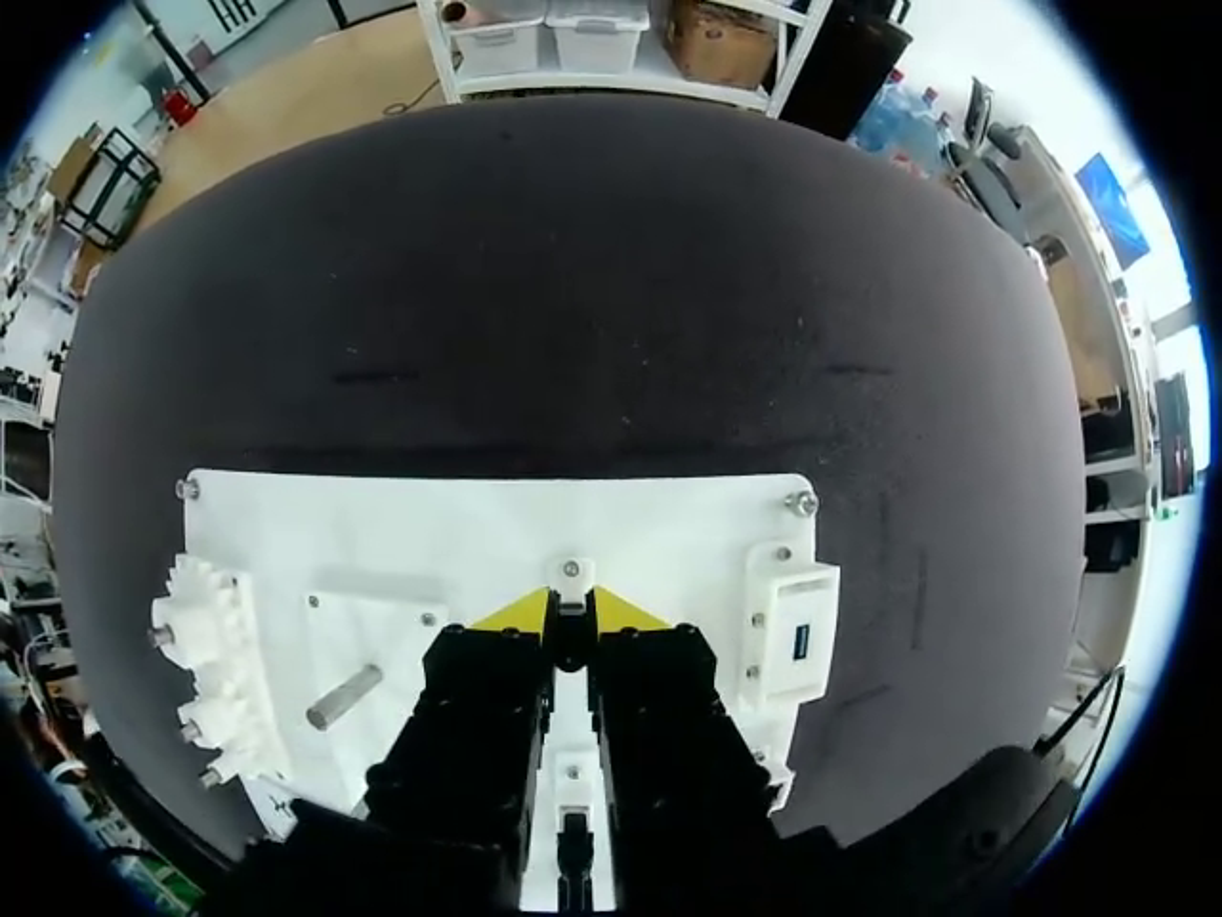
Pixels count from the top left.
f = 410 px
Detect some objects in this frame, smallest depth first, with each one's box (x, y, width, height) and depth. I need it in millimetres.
1. metal cylinder: [306, 665, 78, 67]; 84 mm
2. white plastic module: [153, 470, 685, 365]; 121 mm

